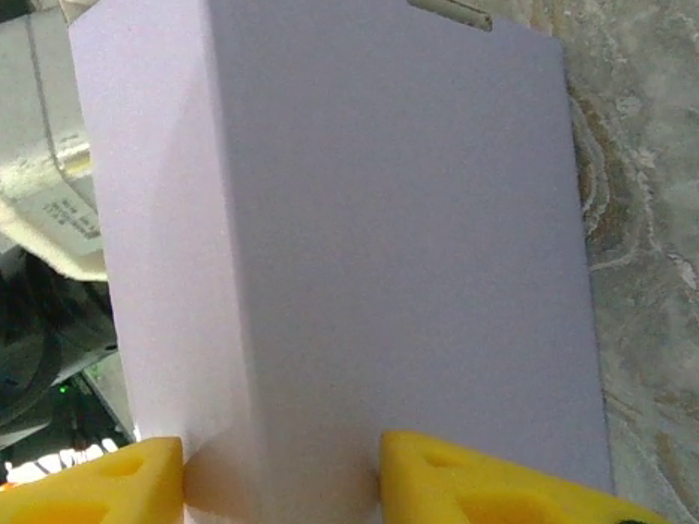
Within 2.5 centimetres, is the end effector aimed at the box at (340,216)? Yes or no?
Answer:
No
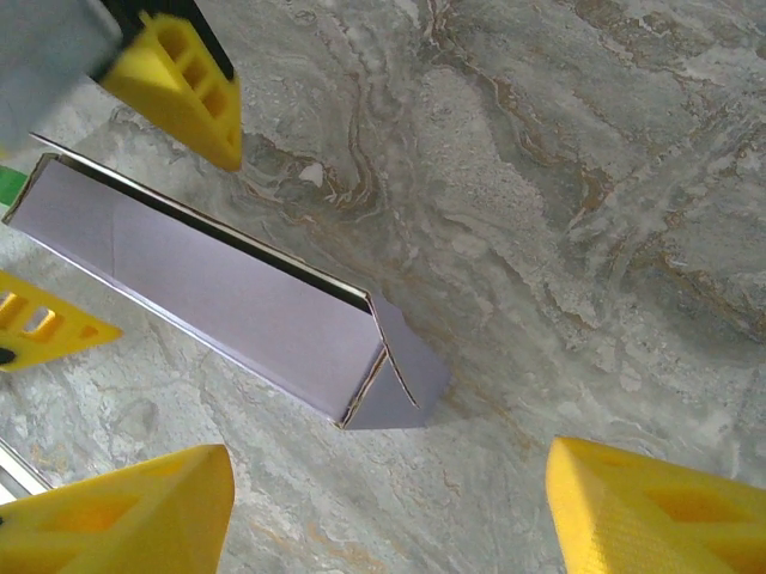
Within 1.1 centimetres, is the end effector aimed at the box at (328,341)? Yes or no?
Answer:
No
